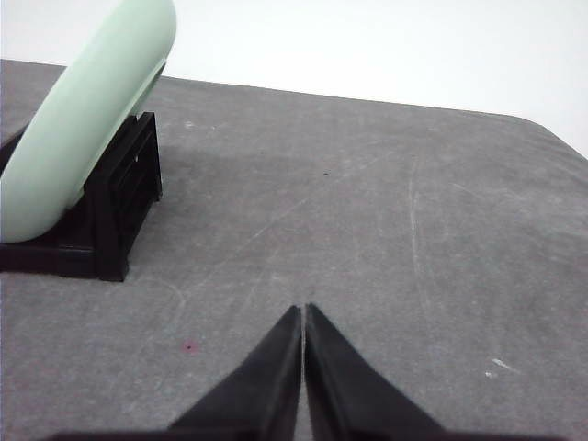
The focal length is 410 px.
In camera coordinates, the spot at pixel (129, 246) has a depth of 30.4 centimeters.
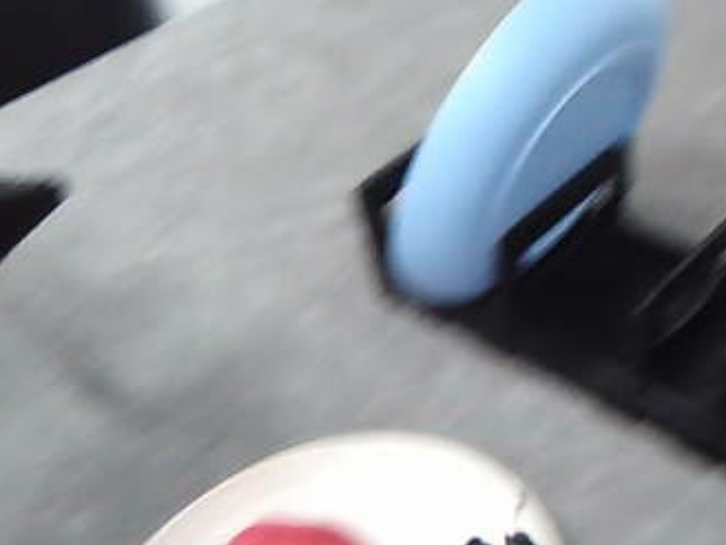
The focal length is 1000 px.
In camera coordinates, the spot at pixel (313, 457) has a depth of 48.5 centimeters.
